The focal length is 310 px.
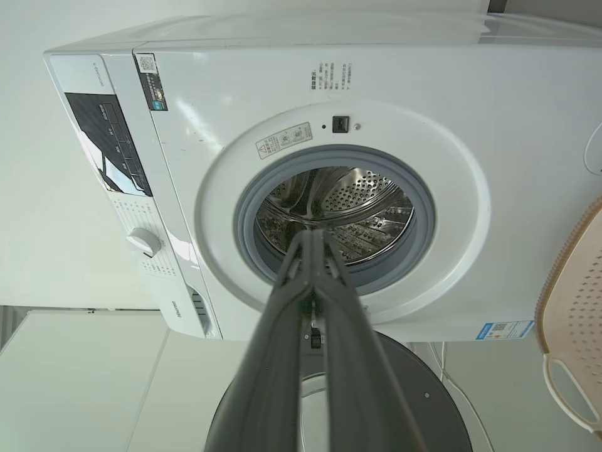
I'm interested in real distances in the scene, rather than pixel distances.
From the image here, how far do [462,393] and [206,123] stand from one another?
4.010ft

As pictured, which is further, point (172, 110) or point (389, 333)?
point (389, 333)

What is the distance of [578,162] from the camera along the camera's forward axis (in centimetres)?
42.5

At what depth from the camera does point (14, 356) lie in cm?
130.5

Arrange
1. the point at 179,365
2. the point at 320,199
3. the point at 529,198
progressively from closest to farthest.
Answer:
the point at 529,198, the point at 320,199, the point at 179,365

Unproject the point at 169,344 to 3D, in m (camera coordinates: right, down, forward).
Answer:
(-0.542, 0.489, 1.289)

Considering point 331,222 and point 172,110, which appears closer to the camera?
point 172,110

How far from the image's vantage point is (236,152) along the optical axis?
44.7cm

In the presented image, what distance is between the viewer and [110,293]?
142.3 cm

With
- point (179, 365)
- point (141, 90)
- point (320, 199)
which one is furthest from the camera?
point (179, 365)

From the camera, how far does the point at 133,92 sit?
1.263 feet

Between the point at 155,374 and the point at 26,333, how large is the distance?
734mm

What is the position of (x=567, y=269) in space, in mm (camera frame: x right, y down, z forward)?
(407, 67, 457)

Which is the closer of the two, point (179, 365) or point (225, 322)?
point (225, 322)

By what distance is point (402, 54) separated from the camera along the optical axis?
34.7 centimetres

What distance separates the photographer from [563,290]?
1.559ft

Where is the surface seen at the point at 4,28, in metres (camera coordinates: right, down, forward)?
(-0.752, -0.500, 0.758)

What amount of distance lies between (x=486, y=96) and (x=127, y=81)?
0.44 metres

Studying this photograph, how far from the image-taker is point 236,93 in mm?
380

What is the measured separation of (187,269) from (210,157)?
249mm

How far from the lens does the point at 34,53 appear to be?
2.622ft

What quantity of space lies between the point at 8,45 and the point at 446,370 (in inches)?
69.77

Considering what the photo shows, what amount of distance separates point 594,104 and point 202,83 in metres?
0.49
